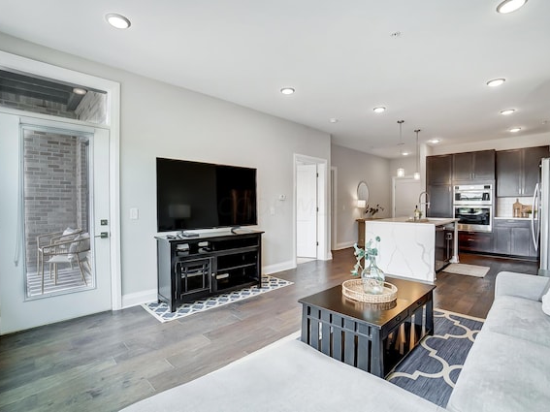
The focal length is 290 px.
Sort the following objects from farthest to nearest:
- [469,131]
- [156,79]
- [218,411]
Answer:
1. [469,131]
2. [156,79]
3. [218,411]

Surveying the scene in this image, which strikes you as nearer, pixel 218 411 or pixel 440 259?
pixel 218 411

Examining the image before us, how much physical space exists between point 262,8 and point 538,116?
531cm

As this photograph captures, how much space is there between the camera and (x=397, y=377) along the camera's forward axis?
6.48ft

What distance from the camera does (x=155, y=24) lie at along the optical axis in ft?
7.92

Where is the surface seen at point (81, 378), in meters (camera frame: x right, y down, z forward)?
(-1.35, 1.21, 2.03)

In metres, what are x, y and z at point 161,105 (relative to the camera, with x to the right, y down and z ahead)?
(-1.40, -1.25, 3.57)

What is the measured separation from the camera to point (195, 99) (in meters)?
3.88

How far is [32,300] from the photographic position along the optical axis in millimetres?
2793

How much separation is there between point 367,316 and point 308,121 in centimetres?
404

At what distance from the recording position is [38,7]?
224 centimetres

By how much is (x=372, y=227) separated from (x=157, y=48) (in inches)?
159

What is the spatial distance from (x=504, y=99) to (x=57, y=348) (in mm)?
5982

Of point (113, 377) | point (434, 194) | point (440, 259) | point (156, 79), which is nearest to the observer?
point (113, 377)

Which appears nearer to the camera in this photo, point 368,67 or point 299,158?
point 368,67

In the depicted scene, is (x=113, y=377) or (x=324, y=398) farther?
(x=113, y=377)

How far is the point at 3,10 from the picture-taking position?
2286 mm

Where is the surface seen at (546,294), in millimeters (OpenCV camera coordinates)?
(1904, 618, 1975)

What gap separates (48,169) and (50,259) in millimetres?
898

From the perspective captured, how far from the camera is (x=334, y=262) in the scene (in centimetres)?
584

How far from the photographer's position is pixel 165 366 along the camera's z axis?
2171mm

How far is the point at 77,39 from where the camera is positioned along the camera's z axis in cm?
267

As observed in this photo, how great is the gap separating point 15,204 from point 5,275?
66 centimetres
